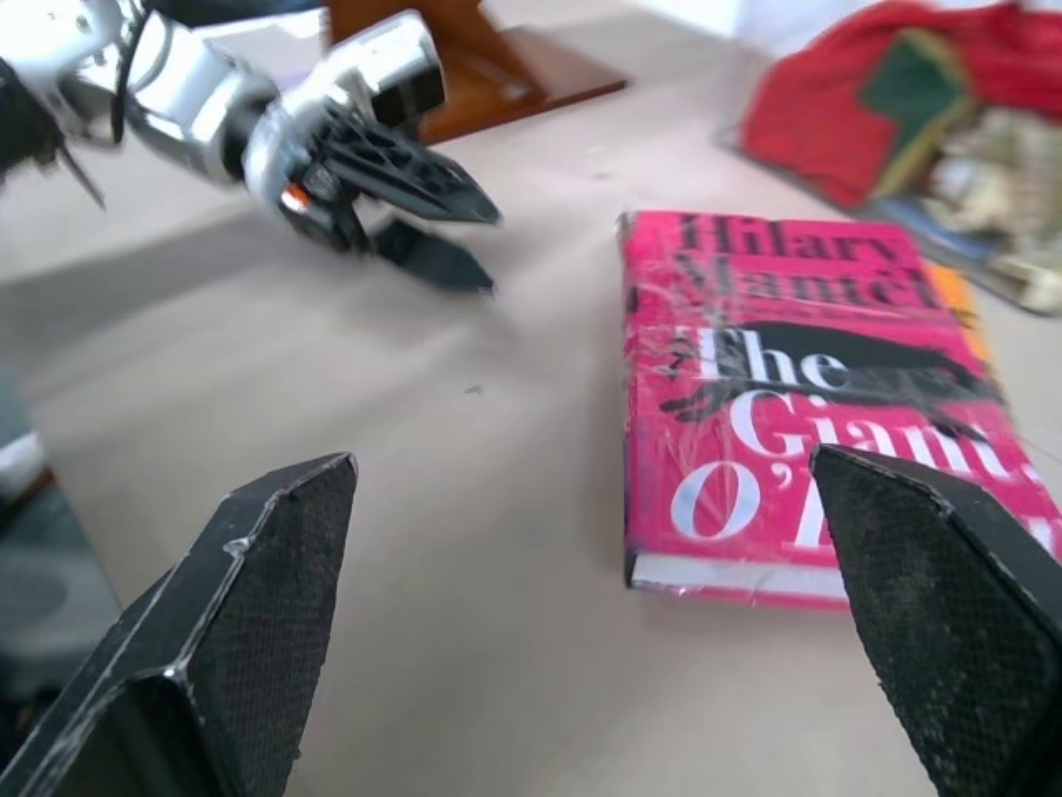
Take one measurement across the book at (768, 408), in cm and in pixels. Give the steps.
Actual size ≈ 16.4 cm
Opposite edges: (627, 411), (1004, 405)
Size in the image = sqrt((1004 - 627)^2 + (411 - 405)^2) = 377 px
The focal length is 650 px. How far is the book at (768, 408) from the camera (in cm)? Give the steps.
Depth = focal length * actual size / size in the image = 650 * 16.4 / 377 = 28.3 cm
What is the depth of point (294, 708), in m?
0.076
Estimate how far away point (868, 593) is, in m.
0.086
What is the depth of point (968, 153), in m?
0.414
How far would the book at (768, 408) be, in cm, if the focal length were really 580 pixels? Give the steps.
Depth = focal length * actual size / size in the image = 580 * 16.4 / 377 = 25.2 cm
